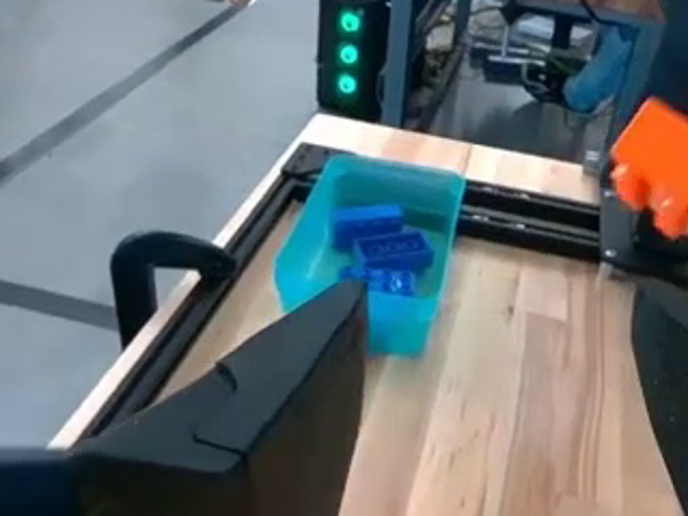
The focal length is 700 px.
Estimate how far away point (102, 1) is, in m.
3.459
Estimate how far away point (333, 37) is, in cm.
255.3
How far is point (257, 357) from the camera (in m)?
0.077
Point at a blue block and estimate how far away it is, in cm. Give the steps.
Location: (354, 221)
Opposite edges: (333, 229), (402, 224)
Span in pixels = √((402 - 333)² + (229 - 224)²) = 69 px
Physical span ≈ 6.1 cm
Depth = focal length · physical span / span in pixels = 700 · 6.1 / 69 = 61.9 cm
